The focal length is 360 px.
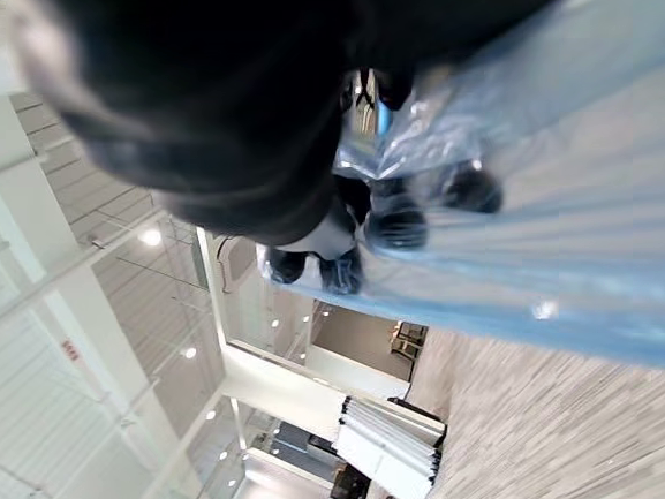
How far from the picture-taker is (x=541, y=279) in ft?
0.281

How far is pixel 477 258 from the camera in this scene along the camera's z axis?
0.307ft

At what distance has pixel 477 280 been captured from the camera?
0.094 metres

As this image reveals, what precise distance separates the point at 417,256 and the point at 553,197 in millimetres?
34

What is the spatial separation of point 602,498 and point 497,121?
3.98 inches

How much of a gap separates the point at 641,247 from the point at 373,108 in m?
0.069

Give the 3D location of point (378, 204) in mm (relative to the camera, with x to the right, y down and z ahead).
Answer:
(14, -13, 109)

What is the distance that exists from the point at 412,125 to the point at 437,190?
0.019 metres

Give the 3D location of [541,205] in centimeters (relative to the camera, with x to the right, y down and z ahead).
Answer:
(4.9, -1.0, 8.9)

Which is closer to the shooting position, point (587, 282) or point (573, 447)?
point (587, 282)

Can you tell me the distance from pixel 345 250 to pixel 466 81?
0.052 m

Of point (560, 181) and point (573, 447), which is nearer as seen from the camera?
point (560, 181)

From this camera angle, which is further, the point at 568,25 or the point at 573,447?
the point at 573,447

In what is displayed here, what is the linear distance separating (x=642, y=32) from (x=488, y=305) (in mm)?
67

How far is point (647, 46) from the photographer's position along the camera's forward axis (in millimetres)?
79

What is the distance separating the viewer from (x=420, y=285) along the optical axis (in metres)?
0.102

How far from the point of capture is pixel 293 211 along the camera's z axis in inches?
2.17

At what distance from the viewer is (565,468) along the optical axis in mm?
124

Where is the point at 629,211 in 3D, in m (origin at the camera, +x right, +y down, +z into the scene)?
(0.060, -0.008, 0.075)

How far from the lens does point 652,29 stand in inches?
3.08

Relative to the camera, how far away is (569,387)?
144 millimetres
